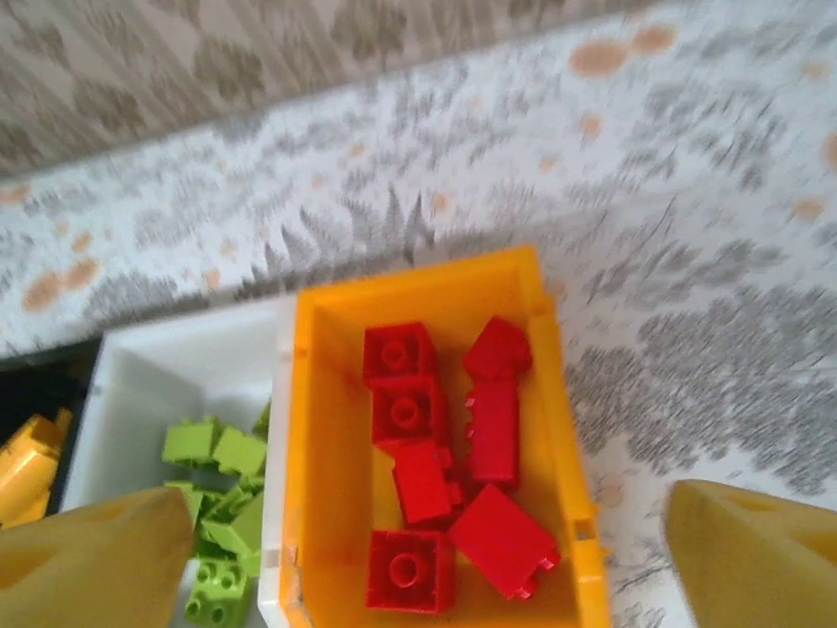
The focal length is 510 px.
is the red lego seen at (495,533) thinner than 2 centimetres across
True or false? false
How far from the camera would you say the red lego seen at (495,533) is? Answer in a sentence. The camera sees the red lego seen at (495,533) at a depth of 22.4 centimetres.
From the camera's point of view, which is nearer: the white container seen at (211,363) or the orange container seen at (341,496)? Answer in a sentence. Of the white container seen at (211,363) and the orange container seen at (341,496), the one in front from the camera's view is the orange container.
